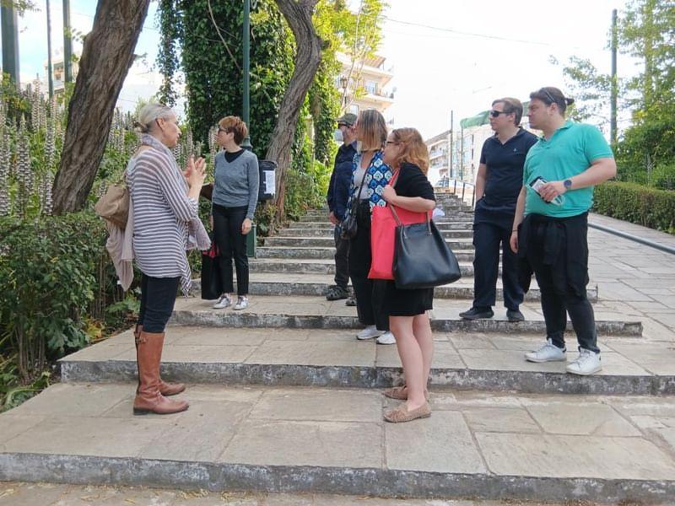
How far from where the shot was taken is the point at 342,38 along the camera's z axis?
20.2 metres

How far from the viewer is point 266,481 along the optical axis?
113 inches

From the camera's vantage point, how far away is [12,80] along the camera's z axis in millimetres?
12570

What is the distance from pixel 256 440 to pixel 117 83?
11.9ft

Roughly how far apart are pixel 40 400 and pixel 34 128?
5.73m

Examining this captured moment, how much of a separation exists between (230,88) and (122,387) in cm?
836

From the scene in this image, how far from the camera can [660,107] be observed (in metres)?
15.7

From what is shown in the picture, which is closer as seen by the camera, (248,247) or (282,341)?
(282,341)

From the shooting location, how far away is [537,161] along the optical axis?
12.9 feet

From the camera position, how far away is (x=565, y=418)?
135 inches

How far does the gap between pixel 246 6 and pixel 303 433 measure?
6.58 meters

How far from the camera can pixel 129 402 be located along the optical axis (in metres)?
3.77

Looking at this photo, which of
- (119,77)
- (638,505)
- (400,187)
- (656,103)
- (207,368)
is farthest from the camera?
(656,103)

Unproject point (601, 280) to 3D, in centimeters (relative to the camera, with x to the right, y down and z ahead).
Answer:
(337, 35, 729)

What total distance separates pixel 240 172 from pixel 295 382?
2.22 metres

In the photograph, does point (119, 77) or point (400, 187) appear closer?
point (400, 187)

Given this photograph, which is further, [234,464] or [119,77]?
[119,77]

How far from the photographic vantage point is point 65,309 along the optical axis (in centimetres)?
433

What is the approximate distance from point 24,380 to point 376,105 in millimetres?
53936

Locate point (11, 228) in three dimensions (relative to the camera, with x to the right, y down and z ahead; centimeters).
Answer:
(-232, -18, 406)

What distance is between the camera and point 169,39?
11.5 m

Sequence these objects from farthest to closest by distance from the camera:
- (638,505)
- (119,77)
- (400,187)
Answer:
(119,77) > (400,187) > (638,505)

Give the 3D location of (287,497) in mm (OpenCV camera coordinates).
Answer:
(-248, 1207, 2824)
